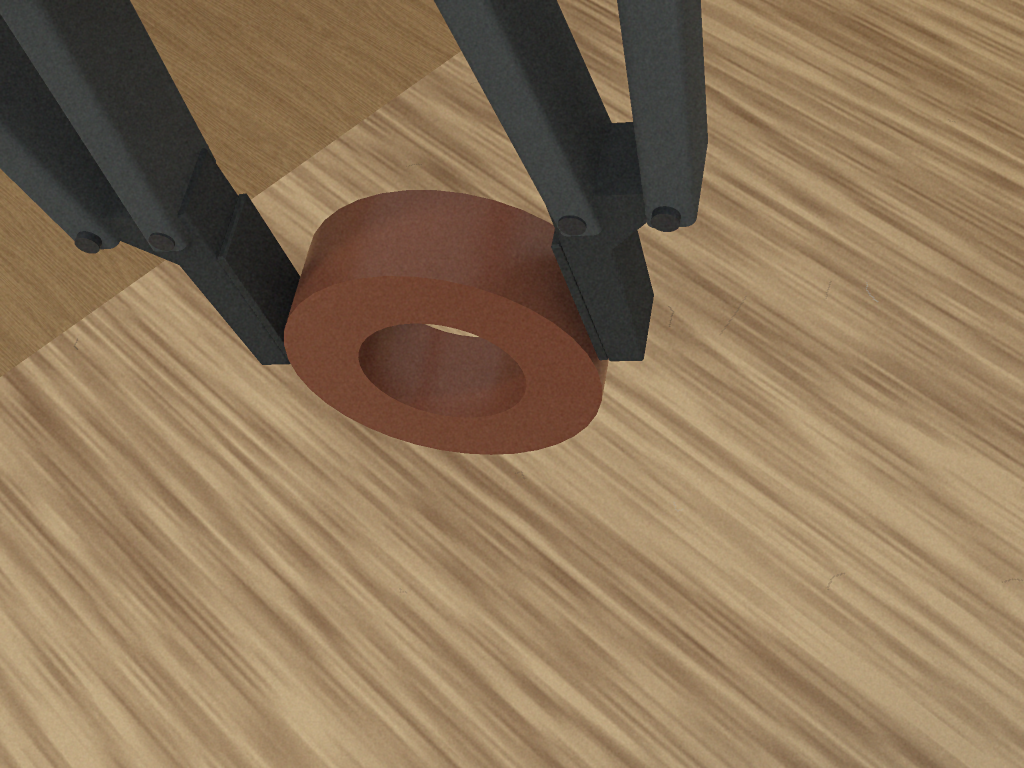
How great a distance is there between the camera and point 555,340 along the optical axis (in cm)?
28.0

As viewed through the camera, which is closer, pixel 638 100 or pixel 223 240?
pixel 638 100

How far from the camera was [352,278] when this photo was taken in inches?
10.85

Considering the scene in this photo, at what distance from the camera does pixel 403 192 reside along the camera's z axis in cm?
28.2

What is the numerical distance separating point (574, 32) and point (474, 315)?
46.4 centimetres

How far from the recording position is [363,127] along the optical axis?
69.5cm

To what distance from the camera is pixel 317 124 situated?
2.10m

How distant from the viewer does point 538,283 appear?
0.907ft

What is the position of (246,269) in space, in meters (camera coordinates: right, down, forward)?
(-0.048, -0.021, 0.288)

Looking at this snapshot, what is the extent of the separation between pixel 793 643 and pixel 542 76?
1.070 feet

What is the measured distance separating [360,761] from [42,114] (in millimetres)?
296

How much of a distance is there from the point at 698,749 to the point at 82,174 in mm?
301

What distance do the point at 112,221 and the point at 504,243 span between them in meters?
0.07

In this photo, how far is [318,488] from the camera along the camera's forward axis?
0.58 m

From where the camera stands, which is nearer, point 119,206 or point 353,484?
point 119,206

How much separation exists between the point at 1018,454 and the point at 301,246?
29.4cm

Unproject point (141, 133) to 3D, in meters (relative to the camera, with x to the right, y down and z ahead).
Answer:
(-0.060, -0.041, 0.258)

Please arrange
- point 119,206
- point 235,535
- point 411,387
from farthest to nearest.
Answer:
point 235,535 → point 411,387 → point 119,206

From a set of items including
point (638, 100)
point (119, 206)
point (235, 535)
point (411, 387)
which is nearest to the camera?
point (638, 100)

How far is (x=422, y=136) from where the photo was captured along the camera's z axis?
0.69 metres

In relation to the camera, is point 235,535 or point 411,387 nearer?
point 411,387

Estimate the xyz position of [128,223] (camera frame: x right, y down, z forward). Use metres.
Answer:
(-0.067, -0.028, 0.276)

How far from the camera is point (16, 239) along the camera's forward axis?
203.4 centimetres
